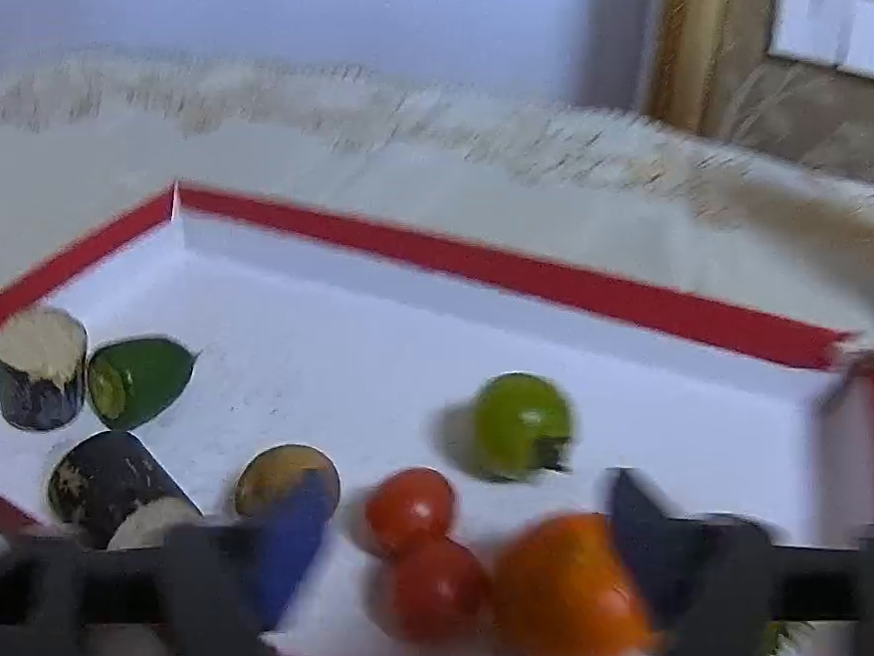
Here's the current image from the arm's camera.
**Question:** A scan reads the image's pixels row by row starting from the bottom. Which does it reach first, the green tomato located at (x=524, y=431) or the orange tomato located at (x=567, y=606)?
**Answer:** the orange tomato

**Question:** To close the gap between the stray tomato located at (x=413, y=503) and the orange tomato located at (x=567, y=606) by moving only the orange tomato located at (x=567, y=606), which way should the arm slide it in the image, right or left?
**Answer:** left

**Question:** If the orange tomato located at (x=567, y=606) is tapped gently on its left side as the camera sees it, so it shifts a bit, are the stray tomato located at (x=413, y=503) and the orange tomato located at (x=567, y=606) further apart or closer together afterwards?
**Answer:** further apart

